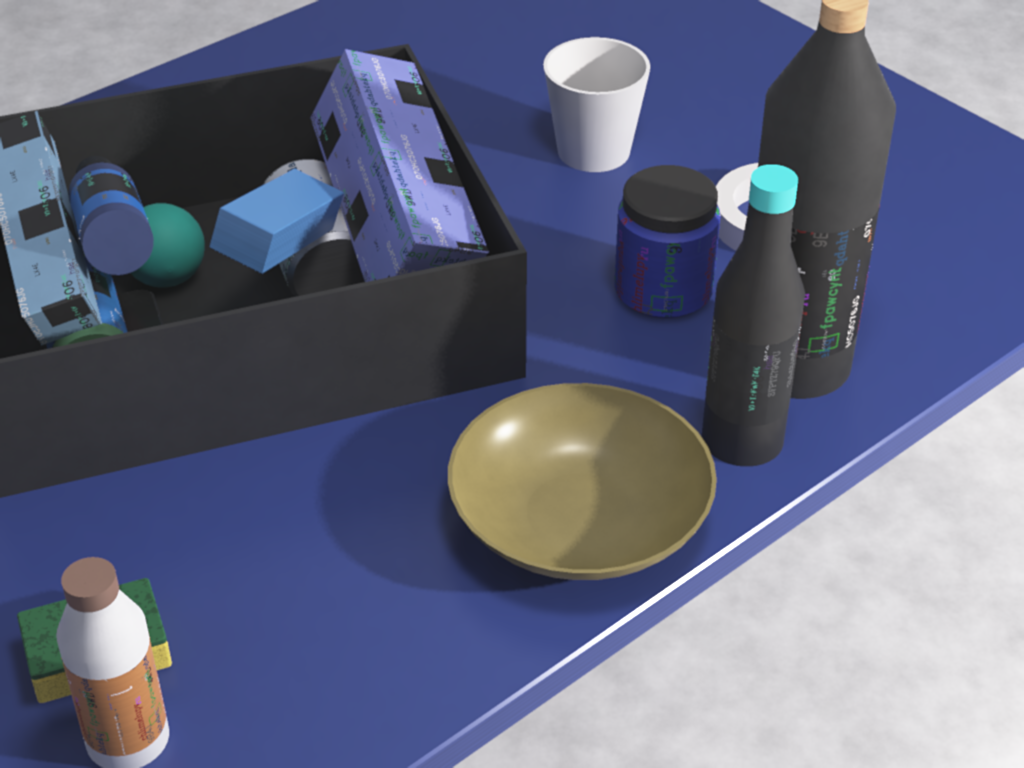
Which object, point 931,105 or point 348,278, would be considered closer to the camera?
point 348,278

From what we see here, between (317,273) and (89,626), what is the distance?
438 millimetres

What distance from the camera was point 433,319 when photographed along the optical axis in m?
1.257

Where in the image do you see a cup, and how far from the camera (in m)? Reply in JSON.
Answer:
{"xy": [595, 117], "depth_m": 1.476}

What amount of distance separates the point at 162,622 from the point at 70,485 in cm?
15.2

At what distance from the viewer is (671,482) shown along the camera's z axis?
1222 millimetres

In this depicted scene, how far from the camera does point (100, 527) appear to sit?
1209mm

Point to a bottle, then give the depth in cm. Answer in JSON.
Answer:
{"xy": [109, 217], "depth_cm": 122.5}

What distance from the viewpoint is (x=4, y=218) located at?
4.158 feet

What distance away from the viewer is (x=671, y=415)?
1.234 meters

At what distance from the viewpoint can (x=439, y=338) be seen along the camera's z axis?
1.270 m

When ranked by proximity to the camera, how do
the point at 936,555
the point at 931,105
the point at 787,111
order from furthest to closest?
the point at 936,555, the point at 931,105, the point at 787,111

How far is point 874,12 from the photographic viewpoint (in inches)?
126.00

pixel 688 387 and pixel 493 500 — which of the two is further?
pixel 688 387

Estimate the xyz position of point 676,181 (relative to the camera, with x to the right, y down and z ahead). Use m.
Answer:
(0.127, -0.156, 1.345)

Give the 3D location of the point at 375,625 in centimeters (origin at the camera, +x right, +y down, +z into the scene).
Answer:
(-9.0, 15.8, 114.4)

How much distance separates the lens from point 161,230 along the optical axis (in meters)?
1.357

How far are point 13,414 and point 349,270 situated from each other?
0.294m

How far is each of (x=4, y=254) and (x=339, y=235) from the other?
302 mm
